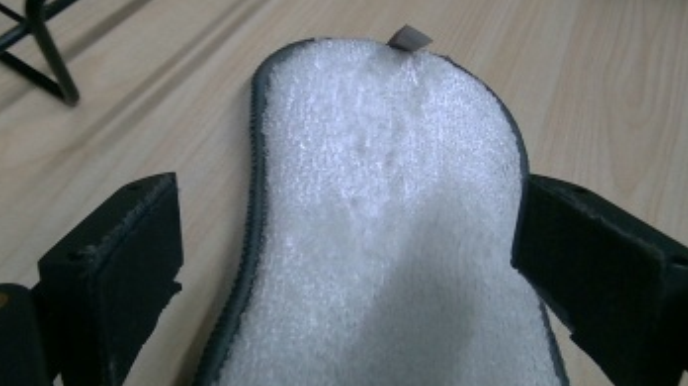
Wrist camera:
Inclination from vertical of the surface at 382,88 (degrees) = 87
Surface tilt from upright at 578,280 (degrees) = 2
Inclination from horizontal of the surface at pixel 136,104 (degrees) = 0
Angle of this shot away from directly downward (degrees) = 31
